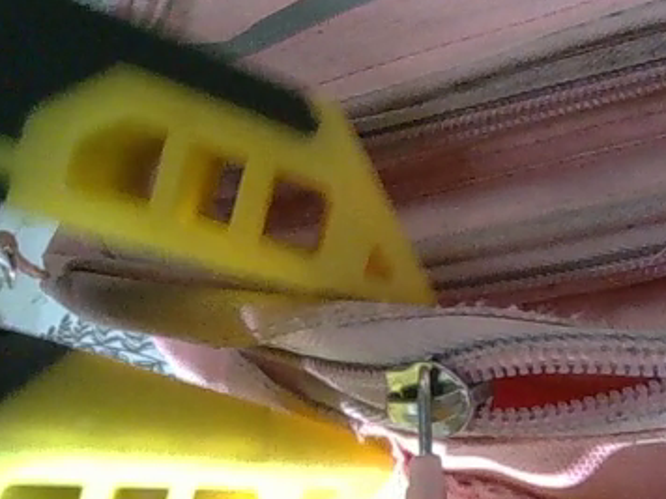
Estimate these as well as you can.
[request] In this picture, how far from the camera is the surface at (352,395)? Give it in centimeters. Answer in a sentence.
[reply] The distance between the lens and the surface at (352,395) is 10.7 cm.
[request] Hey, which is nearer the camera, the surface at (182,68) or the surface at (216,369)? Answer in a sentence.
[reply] Of the two, the surface at (182,68) and the surface at (216,369), the one nearest the camera is the surface at (182,68).
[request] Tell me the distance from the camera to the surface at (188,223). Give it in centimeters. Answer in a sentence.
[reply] Relative to the camera, the surface at (188,223) sits at a depth of 9.3 cm.
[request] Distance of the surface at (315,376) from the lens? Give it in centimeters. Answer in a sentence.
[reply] The surface at (315,376) appears at a camera distance of 10.8 cm.
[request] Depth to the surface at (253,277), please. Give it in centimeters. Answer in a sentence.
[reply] Measured from the camera, the surface at (253,277) is 11.0 cm away.
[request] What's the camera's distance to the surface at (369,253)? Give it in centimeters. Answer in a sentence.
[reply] In camera coordinates, the surface at (369,253) has a depth of 10.9 cm.
